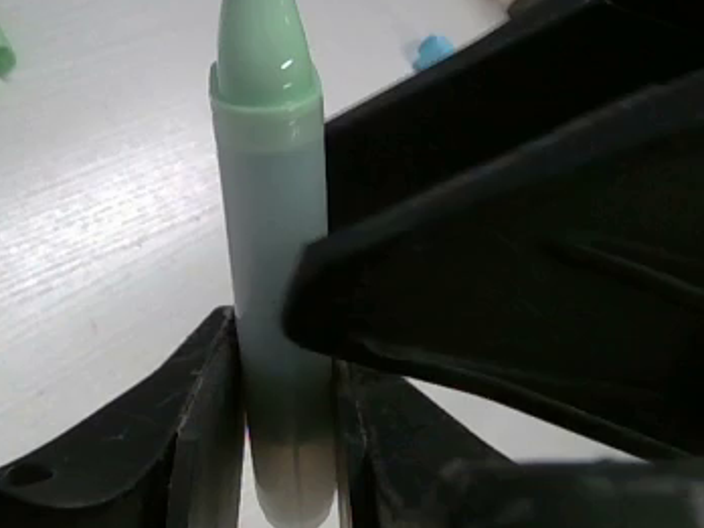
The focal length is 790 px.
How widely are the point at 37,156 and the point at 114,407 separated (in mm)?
301

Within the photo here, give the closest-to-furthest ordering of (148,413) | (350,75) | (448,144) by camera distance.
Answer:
(148,413) → (448,144) → (350,75)

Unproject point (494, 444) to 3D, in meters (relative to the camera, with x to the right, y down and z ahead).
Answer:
(0.076, 0.096, 0.431)

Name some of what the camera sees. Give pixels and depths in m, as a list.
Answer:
- green highlighter (270, 231): 0.100 m

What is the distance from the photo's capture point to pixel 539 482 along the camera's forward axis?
0.034m

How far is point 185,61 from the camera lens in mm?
419

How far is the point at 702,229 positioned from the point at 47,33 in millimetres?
366

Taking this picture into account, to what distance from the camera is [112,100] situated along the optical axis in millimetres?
391

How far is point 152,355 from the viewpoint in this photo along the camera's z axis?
35.9 cm

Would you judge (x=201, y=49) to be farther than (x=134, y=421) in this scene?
Yes

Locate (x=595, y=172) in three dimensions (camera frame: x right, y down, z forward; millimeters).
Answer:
(29, -11, 94)

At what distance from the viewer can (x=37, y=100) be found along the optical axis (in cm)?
37.2

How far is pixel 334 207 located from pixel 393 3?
412 mm

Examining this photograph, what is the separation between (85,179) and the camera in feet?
1.216

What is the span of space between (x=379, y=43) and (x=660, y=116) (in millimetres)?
416

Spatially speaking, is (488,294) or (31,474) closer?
(31,474)

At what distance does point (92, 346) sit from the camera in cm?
34.7

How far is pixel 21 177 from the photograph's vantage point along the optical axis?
35.6 centimetres
